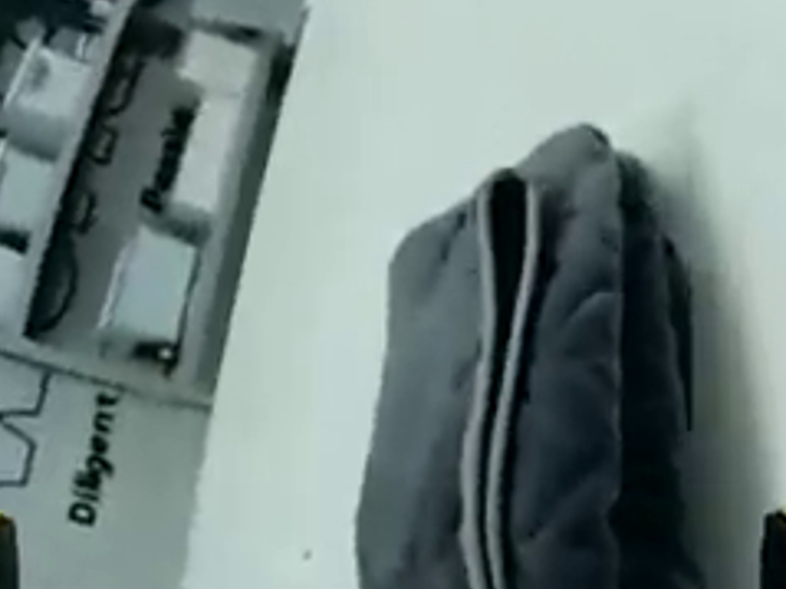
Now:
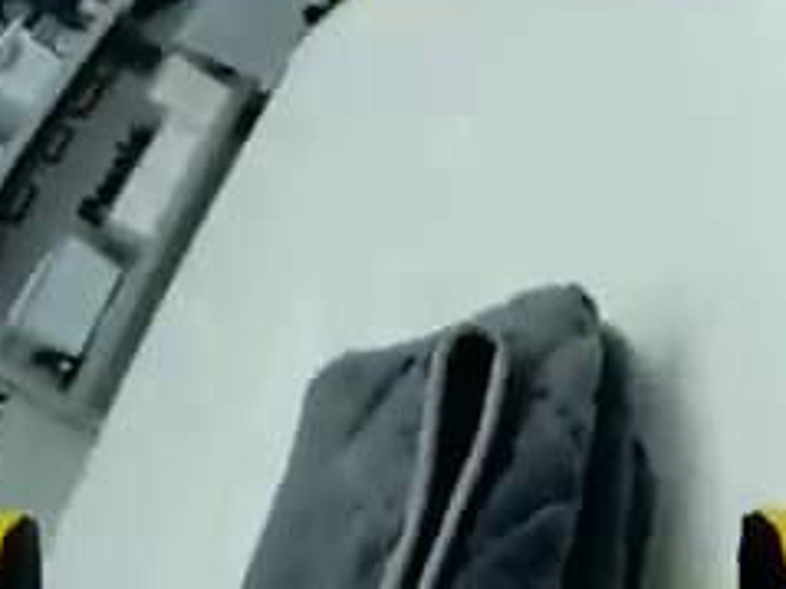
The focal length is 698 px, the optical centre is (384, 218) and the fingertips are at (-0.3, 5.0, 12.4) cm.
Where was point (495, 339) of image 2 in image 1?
[525, 178]
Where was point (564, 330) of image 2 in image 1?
[582, 160]
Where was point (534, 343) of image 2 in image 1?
[559, 177]
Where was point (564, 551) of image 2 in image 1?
[616, 333]
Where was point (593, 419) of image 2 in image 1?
[621, 224]
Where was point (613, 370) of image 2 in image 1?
[631, 183]
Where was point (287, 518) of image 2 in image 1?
[395, 371]
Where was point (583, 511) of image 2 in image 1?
[627, 299]
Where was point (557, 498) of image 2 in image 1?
[601, 288]
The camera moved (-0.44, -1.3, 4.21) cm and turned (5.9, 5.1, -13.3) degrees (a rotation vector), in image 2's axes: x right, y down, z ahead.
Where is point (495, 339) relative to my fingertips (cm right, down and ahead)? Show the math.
Same point in image 1: (525, 178)
Lens distortion: small
With the camera's turn undone = (525, 178) rotated by (-5.9, -5.1, 13.3) degrees = (459, 275)
Shift in y = 275 − 339 = -64 px
Pixels from centre = 275 − 218 = 57 px
Depth = (focal length × move down − pixels from centre × move ahead) / shift = (698 × (-1.3) − 57 × 4.21) / (-64) = (-907.4 − 239.97) / (-64) = -1147.37 / (-64) = 17.9 cm
Right of the camera = (x − centre x) × depth / focal length = (495 − 384) × 17.9 / 698 = 2.8 cm
Down from the camera = (y − centre y) × depth / focal length = (339 − 218) × 17.9 / 698 = 3.1 cm
From the fingertips = (right, down, depth) − fingertips = (2.8, 3.1, 17.9) − (-0.3, 5.0, 12.4) = (3.1, -1.9, 5.5) cm
Between the fingers? no
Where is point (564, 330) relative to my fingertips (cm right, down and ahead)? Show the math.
Same point in image 1: (582, 160)
Lens distortion: small
With the camera's turn undone = (582, 160) rotated by (-5.9, -5.1, 13.3) degrees = (516, 271)
Shift in y = 271 − 330 = -59 px
Pixels from centre = 271 − 218 = 53 px
Depth = (focal length × move down − pixels from centre × move ahead) / shift = (698 × (-1.3) − 53 × 4.21) / (-59) = (-907.4 − 223.13) / (-59) = -1130.53 / (-59) = 19.2 cm
Right of the camera ≈ 5.1 cm
Down from the camera ≈ 3.2 cm
From the fingertips = (right, down, depth) − fingertips = (5.1, 3.2, 19.2) − (-0.3, 5.0, 12.4) = (5.4, -1.8, 6.8) cm
Between the fingers? no
